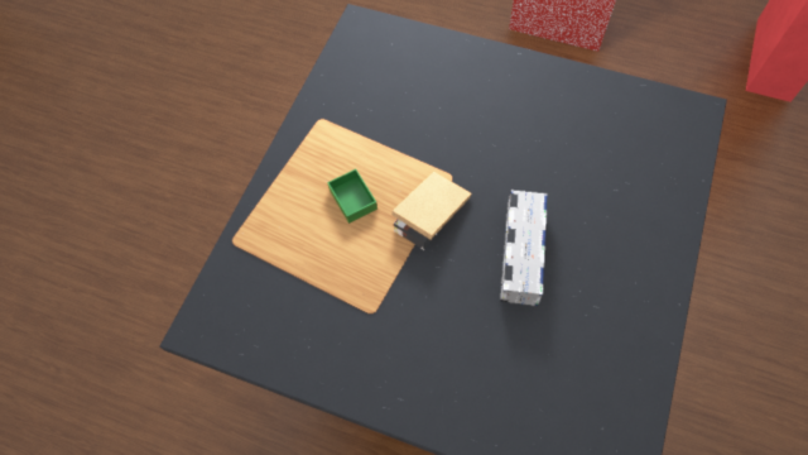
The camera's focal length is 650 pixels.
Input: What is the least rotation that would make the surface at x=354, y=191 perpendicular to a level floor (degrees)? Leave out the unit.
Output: 90
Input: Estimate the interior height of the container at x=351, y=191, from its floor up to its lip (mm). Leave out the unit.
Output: 25
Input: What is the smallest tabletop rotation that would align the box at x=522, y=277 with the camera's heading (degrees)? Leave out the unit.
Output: 12
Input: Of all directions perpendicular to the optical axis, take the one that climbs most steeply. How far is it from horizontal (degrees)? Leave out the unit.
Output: 27
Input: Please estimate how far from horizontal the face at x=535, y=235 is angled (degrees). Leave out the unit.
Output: 0
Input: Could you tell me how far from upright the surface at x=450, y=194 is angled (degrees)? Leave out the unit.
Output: 73
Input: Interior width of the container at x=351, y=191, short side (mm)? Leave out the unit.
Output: 52
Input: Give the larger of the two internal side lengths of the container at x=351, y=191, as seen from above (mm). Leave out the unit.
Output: 73
